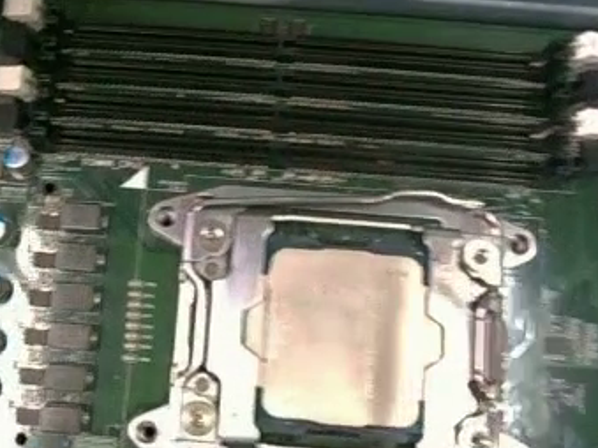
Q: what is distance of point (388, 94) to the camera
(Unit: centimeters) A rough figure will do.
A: 20 cm
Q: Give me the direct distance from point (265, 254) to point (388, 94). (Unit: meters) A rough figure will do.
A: 0.06 m
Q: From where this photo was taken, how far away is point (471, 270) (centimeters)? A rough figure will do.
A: 19 cm
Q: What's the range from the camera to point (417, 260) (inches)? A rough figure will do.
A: 7 in
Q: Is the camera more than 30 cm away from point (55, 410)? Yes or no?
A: no
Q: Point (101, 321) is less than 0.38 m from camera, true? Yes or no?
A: yes
